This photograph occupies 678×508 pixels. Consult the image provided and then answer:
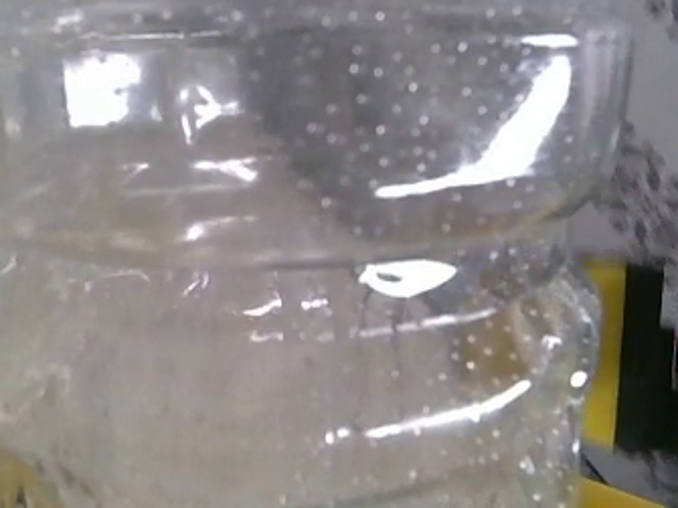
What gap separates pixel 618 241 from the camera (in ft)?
2.286

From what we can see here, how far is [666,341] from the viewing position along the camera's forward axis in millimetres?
261

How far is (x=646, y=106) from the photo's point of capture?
0.648m

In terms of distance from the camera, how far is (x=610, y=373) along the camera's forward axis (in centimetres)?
25.4

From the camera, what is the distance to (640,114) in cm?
65.3

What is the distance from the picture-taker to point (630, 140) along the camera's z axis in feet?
2.177

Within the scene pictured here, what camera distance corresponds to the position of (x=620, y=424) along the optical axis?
0.257 meters

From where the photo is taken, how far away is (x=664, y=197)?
665 millimetres
